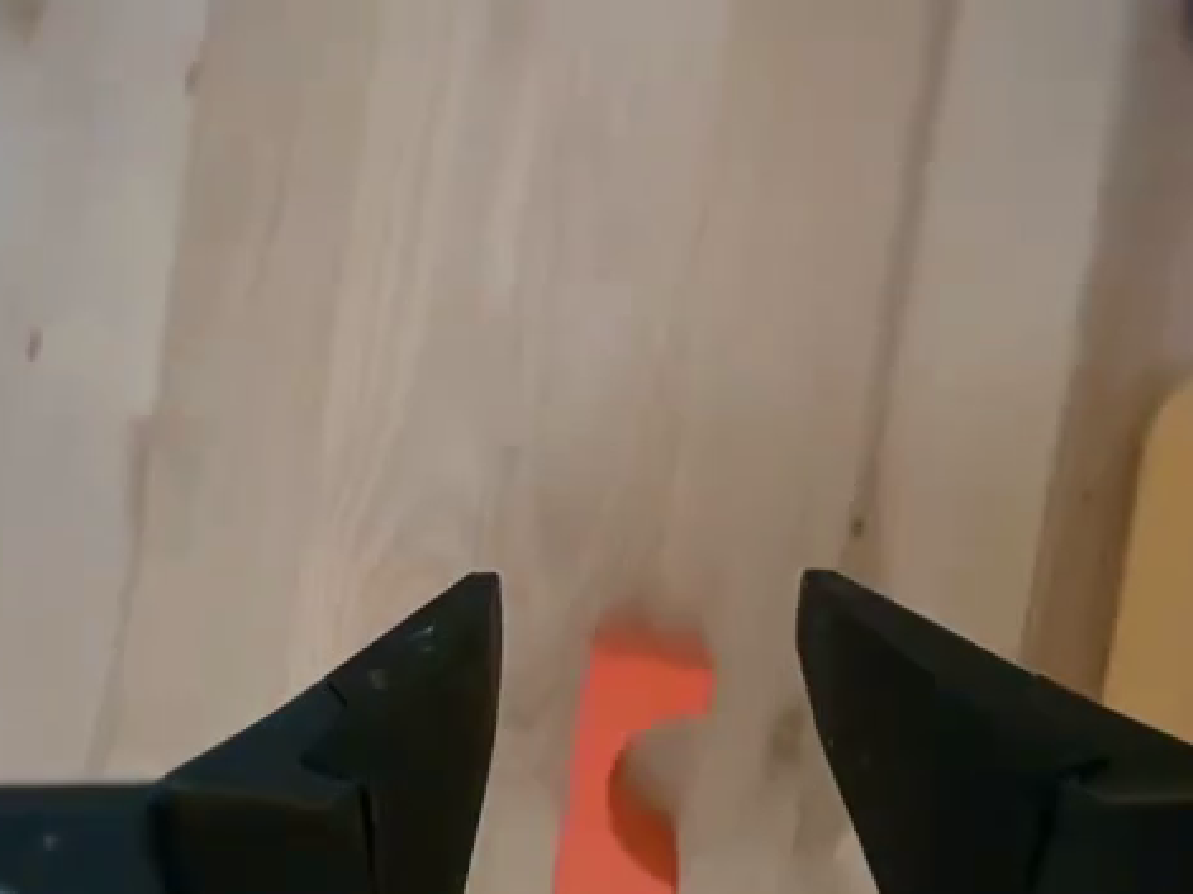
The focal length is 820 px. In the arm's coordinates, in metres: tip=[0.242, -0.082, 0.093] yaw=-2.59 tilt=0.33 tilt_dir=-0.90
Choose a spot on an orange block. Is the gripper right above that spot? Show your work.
Orange block: at (593, 781)
Spot straight below the gripper: (635, 533)
Error right in the image ~ -0.011 m
Error up in the image ~ -0.058 m
Image right, in the arm's axes = (cos(yaw), sin(yaw)) = (cos(-2.59), sin(-2.59)) = (-0.852, -0.524)
Image up, in the arm's axes = (-sin(yaw), cos(yaw)) = (0.524, -0.852)
Move = error right * image right + error up * image up = -0.011 * (-0.852, -0.524) + (-0.058) * (0.524, -0.852) = (-0.021, 0.055) m
New position = tip + move = (0.242, -0.082) + (-0.021, 0.055) = (0.221, -0.027) m
Distance to move = sqrt((-0.021)**2 + 0.055**2) = 0.059 m
Lined up (within 0.02 m)? 0.059 >= 0.02, so no
